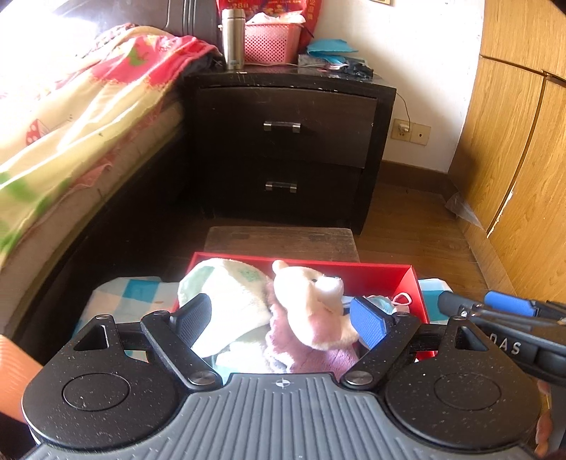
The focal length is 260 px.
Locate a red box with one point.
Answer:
[375,273]

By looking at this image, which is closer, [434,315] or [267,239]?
[434,315]

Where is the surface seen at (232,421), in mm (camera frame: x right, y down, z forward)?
(-10, 38, 46)

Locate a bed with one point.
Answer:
(71,134)

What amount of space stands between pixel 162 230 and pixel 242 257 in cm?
39.1

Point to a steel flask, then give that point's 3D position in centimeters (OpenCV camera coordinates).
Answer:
[232, 39], at (-13.1, -53.2, 54.5)

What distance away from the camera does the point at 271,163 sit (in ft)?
2.293

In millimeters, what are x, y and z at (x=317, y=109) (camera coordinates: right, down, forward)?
(84, -312, 572)

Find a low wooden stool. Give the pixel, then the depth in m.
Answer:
[283,241], 0.464 m

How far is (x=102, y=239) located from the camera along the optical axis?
1.287 ft

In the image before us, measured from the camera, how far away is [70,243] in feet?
1.077

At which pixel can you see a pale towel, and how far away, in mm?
(226,297), 239 mm

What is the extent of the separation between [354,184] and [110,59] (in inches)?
31.27

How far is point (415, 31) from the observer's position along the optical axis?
25.60 inches

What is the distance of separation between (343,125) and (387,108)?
0.119m

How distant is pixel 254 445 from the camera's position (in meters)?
0.040

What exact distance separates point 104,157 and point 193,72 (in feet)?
1.232

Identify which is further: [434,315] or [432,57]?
[432,57]

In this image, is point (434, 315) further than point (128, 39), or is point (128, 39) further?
point (128, 39)

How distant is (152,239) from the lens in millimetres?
568

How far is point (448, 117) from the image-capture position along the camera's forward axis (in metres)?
0.848

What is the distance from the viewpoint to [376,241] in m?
0.829

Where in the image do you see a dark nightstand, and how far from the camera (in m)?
(290, 142), 0.642 m
